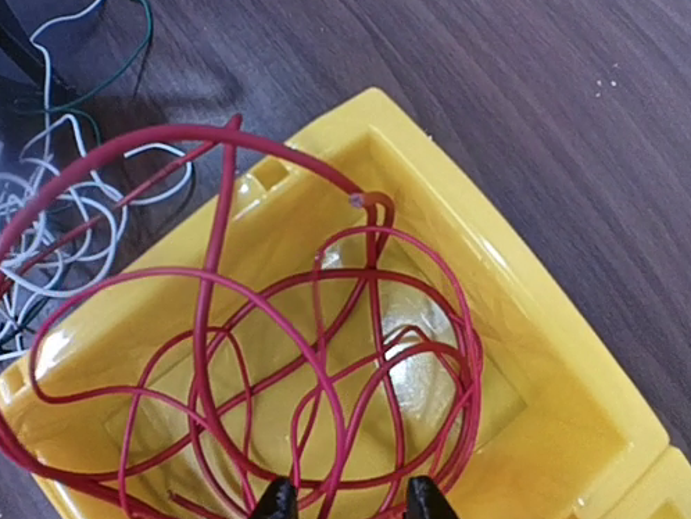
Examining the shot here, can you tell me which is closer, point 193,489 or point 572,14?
point 193,489

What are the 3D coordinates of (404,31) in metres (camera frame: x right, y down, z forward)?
(0.027, -0.105, 0.199)

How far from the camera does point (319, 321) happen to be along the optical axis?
0.173m

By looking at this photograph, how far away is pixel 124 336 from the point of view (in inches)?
4.37

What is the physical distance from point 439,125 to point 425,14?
6.1cm

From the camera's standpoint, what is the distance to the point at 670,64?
0.193 metres

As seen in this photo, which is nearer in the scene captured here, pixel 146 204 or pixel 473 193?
pixel 473 193

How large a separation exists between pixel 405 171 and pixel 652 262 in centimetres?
14.2

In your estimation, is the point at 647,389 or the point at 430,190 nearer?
the point at 430,190

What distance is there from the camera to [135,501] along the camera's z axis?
0.140 m

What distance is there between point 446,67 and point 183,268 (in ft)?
0.499

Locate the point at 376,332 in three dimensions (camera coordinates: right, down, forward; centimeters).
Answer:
(1.1, 2.7, 17.2)

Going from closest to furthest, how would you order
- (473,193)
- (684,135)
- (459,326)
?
(473,193)
(459,326)
(684,135)

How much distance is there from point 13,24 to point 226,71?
0.111 metres

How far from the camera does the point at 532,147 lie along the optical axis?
0.188 meters

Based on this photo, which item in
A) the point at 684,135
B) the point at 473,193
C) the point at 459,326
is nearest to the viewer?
the point at 473,193

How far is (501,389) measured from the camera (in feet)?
0.557

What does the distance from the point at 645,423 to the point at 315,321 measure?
0.118 meters

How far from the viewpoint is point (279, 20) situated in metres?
0.203

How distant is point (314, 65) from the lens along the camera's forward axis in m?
0.198

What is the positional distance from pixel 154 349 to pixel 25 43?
162mm

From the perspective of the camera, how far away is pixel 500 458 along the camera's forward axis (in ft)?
0.488

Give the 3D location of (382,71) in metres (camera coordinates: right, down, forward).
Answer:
(0.016, -0.083, 0.196)
